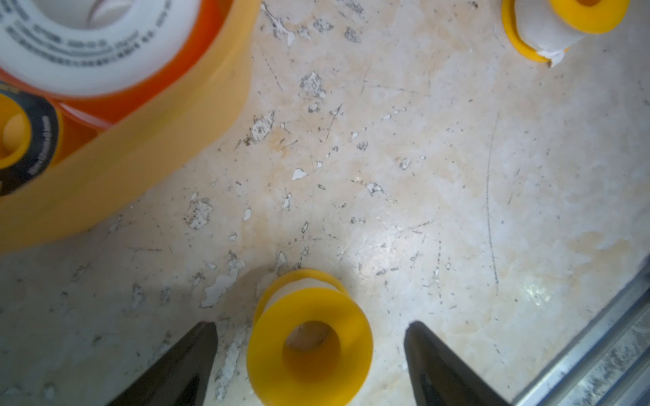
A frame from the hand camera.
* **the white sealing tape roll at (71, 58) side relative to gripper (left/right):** left
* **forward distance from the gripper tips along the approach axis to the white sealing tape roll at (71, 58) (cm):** 1.3
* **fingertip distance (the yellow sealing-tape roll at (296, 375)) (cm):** 2.6
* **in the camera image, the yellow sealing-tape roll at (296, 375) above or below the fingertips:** below
